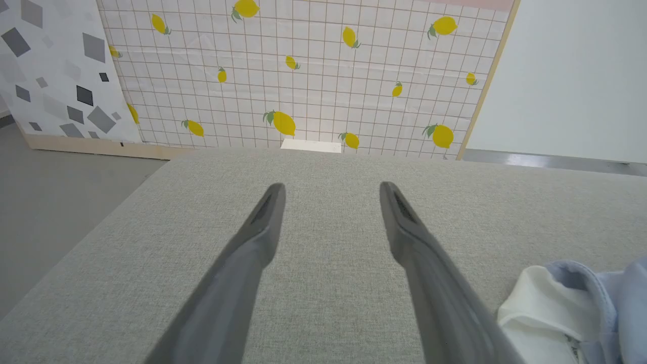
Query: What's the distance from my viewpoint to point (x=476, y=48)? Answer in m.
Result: approx. 0.755 metres
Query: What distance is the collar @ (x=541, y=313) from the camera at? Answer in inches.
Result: approx. 7.6 inches
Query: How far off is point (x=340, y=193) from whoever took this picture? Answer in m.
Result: approx. 0.320 metres
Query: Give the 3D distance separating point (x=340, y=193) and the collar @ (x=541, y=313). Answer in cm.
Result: approx. 22.0 centimetres
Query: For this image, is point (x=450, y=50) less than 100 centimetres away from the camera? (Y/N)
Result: Y
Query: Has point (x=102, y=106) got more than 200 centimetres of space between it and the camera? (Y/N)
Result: N
